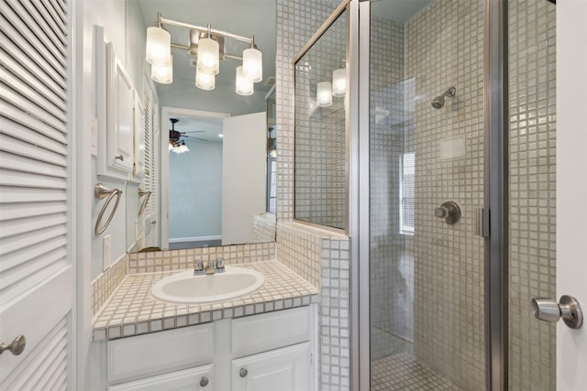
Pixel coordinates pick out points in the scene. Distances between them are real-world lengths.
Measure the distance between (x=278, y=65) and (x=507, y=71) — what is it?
3.81 ft

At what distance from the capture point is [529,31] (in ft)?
3.67

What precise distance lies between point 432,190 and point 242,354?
125 centimetres

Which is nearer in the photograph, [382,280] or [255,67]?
[382,280]

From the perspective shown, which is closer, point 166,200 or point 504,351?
point 504,351

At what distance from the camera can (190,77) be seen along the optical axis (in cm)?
150

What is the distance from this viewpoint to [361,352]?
1.17 m

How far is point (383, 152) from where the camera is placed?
4.36 ft

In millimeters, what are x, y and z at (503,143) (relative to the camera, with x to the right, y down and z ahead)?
(867, -216, 1121)

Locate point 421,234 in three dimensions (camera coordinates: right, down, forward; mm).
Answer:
(711, 219, 1505)

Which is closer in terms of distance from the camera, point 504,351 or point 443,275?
point 504,351

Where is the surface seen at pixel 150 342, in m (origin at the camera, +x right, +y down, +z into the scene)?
(-0.49, 0.50, 0.93)

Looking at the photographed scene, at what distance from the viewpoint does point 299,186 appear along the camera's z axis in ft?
5.47

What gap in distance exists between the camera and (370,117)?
1232mm

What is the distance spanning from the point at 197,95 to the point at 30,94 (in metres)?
1.01

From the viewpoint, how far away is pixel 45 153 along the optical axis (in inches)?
25.0

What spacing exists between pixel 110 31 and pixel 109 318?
3.47ft

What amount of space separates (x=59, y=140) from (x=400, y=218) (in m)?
1.40

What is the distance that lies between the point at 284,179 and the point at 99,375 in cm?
121

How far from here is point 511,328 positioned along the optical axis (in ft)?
3.81

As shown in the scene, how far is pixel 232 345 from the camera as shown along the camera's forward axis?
3.39ft
